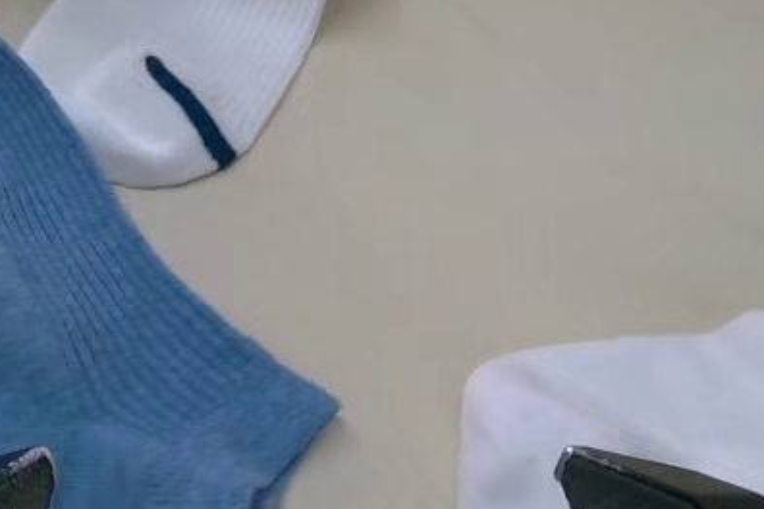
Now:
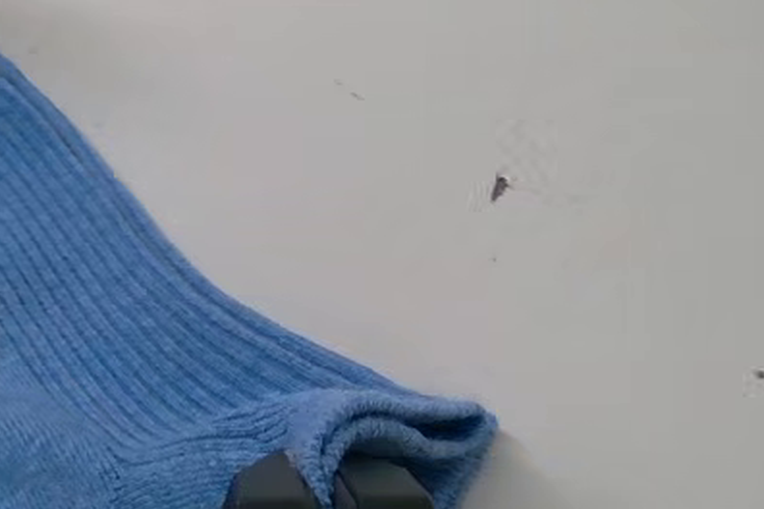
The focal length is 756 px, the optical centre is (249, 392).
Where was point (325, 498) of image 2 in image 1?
on the gripper
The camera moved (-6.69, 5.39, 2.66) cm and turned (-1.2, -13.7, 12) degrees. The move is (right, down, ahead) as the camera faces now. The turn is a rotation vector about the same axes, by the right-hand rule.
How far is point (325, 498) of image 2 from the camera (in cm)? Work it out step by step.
Same point in image 1: it moves with the camera, so can't triangulate
Depth: about 8.0 cm
